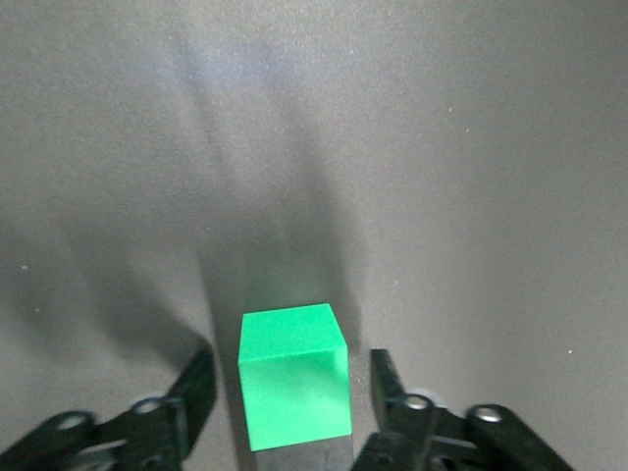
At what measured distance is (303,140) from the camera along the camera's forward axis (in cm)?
14.1

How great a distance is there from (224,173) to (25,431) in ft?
0.414

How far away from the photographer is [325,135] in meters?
0.143

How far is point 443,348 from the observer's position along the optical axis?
7.05 inches

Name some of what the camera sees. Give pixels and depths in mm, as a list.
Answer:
- black cube (305,457): 158 mm

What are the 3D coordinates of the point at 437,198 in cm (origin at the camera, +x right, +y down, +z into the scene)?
(5.0, -1.7, 15.9)

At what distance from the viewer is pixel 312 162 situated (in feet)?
0.473

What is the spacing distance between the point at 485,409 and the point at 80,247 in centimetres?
14.1

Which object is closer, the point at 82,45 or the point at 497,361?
the point at 82,45

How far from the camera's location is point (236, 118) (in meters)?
0.134

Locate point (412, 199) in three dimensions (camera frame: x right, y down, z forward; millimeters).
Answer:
(39, -17, 157)

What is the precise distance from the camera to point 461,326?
0.585 feet

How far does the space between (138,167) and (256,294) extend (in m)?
0.064

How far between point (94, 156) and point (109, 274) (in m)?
0.042

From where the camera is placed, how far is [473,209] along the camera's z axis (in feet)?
0.539

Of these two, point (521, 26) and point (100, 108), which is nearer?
point (100, 108)

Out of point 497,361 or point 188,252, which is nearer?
point 188,252

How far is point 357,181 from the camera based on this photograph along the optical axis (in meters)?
0.150
